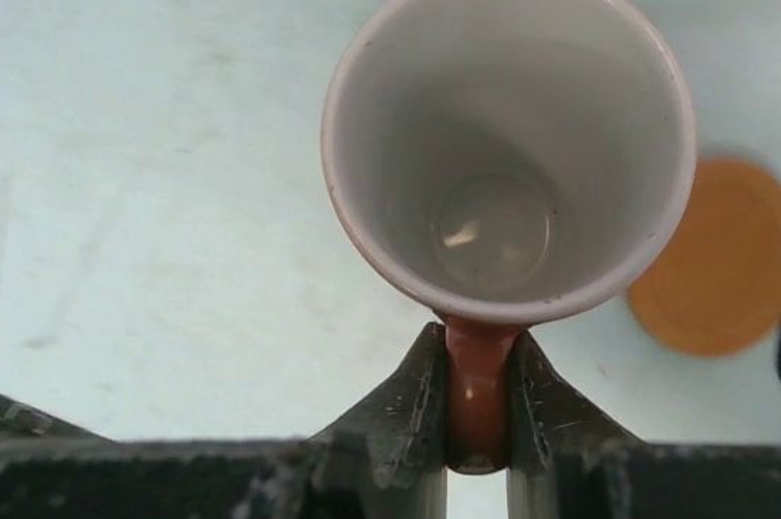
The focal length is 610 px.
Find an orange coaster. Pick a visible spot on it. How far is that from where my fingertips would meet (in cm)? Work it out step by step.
Where the fingertips would meet: pixel (477, 341), depth: about 14.9 cm
Orange coaster: pixel (712, 295), depth: about 27.6 cm
Forward = object depth - fingertip depth = 27.6 - 14.9 = 12.7 cm
Right of the fingertips: about 10.5 cm
Down from the fingertips: about -0.5 cm
Total distance = sqrt(forward^2 + right^2 + down^2) = sqrt(12.7^2 + 10.5^2 + (-0.5)^2) = 16.5 cm
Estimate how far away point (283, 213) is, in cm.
23.7
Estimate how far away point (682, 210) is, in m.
0.107
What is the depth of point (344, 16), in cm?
23.4
